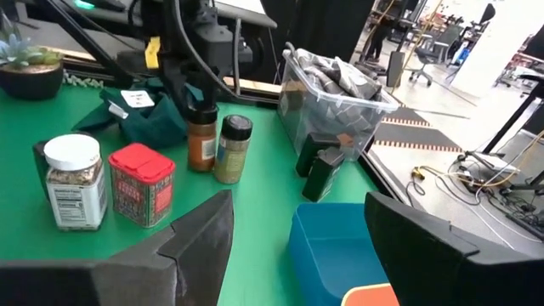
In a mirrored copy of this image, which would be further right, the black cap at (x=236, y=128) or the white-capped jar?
the white-capped jar
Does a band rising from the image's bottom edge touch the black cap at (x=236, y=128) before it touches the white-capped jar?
no
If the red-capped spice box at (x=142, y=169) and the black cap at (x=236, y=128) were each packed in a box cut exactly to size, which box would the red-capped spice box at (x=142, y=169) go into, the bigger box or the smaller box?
the bigger box
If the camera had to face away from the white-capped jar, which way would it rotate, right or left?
right
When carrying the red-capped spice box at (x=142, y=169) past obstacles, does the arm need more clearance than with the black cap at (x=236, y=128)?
yes
